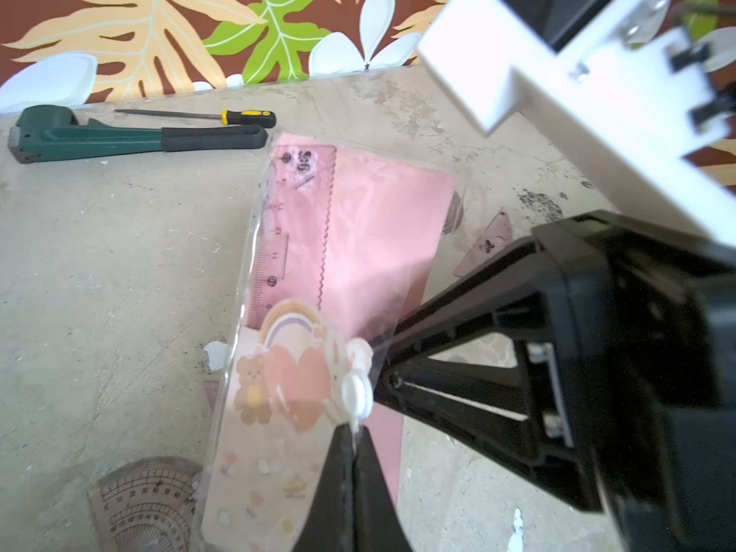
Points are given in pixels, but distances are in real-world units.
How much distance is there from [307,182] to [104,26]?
402 mm

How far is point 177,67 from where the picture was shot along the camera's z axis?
38.7 cm

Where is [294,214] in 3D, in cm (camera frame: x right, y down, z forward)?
(-2.9, -2.3, 12.0)

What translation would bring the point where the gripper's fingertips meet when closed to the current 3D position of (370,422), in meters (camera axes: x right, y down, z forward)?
(0.005, 0.005, 0.028)

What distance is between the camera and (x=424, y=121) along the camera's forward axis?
17.77 inches

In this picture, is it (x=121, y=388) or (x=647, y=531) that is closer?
(x=647, y=531)

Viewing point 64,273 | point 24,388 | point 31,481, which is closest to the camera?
point 31,481

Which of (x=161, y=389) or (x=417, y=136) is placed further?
(x=417, y=136)

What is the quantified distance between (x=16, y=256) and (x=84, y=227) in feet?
0.15

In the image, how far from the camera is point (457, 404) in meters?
0.12

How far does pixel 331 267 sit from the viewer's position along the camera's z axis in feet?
0.38

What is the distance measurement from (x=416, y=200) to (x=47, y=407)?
0.793ft

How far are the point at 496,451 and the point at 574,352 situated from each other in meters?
0.04

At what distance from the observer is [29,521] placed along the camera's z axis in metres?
0.15

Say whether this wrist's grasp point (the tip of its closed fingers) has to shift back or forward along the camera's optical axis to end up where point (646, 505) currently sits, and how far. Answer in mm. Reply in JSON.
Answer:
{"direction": "back", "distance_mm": 22}

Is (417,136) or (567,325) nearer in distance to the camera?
(567,325)

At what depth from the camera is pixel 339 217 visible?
0.12 metres

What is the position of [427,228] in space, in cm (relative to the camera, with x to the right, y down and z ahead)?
(2.0, -1.5, 10.8)

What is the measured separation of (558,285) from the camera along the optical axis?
0.254ft

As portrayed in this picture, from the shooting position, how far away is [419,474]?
0.664 ft

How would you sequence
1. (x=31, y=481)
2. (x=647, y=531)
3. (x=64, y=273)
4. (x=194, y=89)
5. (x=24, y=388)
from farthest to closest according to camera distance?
(x=194, y=89) > (x=64, y=273) > (x=24, y=388) > (x=31, y=481) > (x=647, y=531)

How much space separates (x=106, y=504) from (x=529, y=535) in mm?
245

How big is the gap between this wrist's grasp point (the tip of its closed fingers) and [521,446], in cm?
5.2

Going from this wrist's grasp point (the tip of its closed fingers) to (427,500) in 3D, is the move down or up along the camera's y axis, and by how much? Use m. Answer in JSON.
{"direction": "down", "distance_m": 0.081}

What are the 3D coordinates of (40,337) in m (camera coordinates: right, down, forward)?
(-0.218, 0.039, 0.196)

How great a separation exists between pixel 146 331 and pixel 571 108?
25.9 cm

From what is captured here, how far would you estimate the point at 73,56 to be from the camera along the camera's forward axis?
32.5cm
